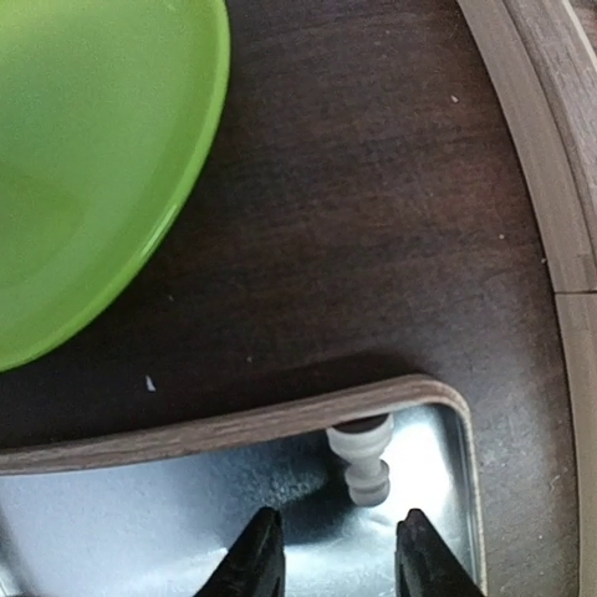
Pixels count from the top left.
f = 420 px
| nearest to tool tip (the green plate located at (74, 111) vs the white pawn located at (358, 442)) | white pawn |
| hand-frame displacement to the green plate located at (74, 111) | left: 77 mm, up: 99 mm, forward: 46 mm |
